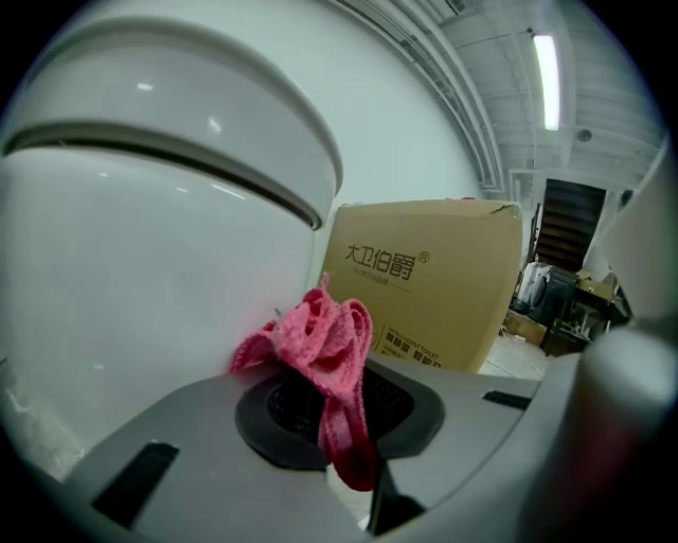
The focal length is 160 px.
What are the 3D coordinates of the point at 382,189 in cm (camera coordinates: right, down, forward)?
(33.0, -56.7, 100.5)

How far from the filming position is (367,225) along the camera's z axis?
628 mm

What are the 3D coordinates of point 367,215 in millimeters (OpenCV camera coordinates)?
(133, -232, 636)

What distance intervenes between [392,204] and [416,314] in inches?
15.44

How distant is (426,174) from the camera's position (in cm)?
122.8

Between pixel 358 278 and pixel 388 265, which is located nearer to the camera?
pixel 388 265

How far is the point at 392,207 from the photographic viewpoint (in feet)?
1.759

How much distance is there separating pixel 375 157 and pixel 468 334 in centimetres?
108.5

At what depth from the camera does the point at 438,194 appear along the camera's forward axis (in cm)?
140.7

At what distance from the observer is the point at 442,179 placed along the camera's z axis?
1401mm

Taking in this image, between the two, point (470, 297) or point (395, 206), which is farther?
point (395, 206)

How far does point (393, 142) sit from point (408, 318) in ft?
3.995

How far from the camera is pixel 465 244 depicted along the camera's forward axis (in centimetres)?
33.3

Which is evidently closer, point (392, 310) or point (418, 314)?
point (418, 314)

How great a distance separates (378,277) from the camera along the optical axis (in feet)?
1.798

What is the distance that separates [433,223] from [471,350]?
34.9 cm

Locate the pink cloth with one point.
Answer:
[323,342]

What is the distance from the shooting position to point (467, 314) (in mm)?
314
